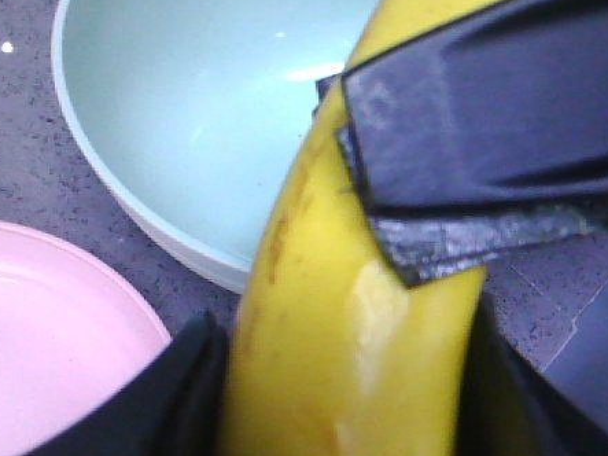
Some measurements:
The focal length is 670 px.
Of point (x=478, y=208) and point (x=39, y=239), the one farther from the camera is point (x=39, y=239).
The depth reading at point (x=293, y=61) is 34cm.
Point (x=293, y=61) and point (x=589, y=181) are 27cm apart.
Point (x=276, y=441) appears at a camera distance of 10cm.
